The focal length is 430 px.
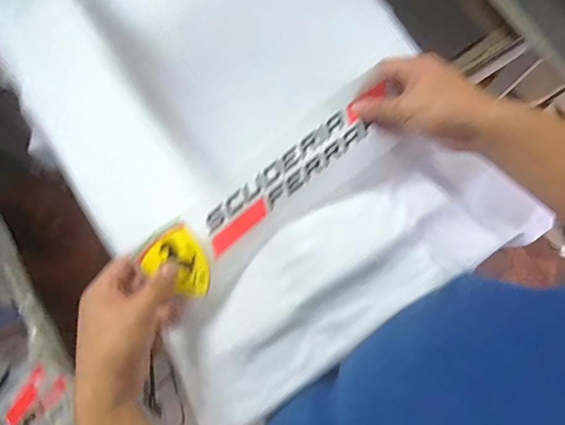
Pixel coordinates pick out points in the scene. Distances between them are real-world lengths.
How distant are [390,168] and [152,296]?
282 mm

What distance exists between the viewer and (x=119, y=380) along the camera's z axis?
13.78 inches

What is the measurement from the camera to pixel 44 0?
1.706ft

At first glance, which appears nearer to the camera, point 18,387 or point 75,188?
point 75,188

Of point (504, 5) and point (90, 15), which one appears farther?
point (504, 5)

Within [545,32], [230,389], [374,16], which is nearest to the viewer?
[230,389]

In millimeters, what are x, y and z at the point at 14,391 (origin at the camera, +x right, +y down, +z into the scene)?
(-341, 227, 547)

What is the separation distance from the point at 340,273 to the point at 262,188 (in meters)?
0.124

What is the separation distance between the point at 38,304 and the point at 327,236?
437 mm

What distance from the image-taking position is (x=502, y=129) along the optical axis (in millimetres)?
367

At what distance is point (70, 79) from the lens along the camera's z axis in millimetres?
493

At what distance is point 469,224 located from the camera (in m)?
0.478

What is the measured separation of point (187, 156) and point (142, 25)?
172mm

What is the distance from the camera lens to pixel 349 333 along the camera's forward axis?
46.0cm

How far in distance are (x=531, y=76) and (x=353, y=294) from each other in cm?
39.6

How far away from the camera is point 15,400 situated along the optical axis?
0.544m

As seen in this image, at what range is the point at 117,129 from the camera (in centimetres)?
49.3

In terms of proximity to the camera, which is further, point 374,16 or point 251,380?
point 374,16

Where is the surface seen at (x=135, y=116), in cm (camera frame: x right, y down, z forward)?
(-17.0, -11.1, 49.7)

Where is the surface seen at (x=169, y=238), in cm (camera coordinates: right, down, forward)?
(-11.3, 2.6, 43.0)

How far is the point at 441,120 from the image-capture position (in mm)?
393

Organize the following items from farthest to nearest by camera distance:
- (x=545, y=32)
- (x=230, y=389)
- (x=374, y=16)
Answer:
(x=545, y=32) → (x=374, y=16) → (x=230, y=389)

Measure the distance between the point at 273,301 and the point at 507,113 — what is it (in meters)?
0.282
